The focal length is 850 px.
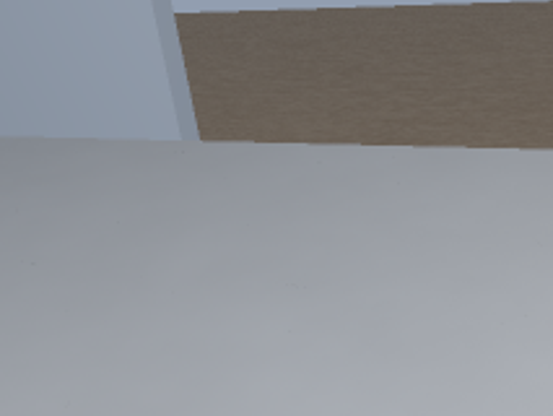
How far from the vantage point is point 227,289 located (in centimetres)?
42.9

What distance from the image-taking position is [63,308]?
0.44m

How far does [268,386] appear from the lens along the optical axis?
13.72 inches

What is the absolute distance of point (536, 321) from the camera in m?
0.36

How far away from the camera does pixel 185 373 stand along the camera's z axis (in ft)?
1.21

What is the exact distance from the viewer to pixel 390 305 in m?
0.39

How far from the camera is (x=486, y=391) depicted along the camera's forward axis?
0.32 m
